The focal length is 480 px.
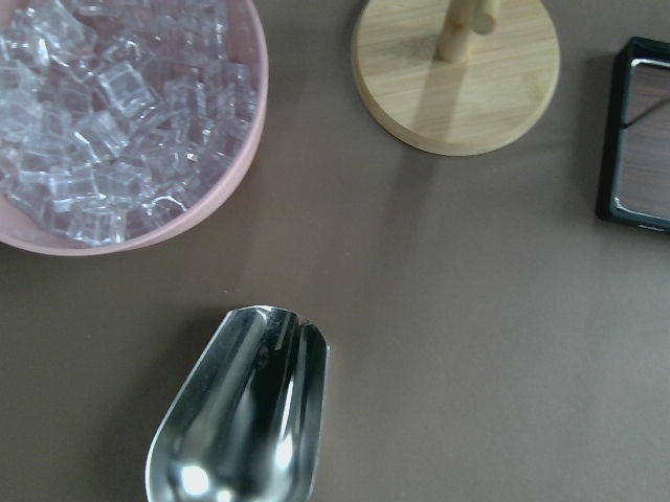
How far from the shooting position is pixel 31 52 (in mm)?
313

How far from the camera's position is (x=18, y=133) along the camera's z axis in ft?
1.00

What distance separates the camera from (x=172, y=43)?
321 millimetres

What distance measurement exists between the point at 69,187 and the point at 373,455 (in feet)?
0.85

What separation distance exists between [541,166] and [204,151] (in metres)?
0.23

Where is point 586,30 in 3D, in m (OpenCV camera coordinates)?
(0.190, -0.166, 0.366)

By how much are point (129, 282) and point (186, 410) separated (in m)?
0.10

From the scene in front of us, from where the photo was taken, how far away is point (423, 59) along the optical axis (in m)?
0.35

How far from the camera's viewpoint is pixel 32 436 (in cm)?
32.8

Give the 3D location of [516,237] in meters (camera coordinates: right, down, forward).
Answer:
(0.127, -0.008, 0.341)

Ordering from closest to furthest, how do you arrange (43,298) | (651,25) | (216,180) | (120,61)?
(216,180) < (120,61) < (43,298) < (651,25)

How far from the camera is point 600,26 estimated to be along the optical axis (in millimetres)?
366

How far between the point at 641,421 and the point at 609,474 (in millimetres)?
40

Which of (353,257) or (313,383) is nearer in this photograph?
(313,383)

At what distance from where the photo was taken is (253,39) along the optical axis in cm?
28.1

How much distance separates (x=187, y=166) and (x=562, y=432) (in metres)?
0.30

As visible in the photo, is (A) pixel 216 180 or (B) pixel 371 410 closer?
(A) pixel 216 180

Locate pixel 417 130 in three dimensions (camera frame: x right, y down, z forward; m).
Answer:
(0.058, -0.085, 0.345)

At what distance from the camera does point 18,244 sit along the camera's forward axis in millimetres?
258

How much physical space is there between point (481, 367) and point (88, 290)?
0.915 ft

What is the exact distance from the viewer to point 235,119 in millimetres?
300

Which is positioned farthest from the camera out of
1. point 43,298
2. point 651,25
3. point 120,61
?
point 651,25
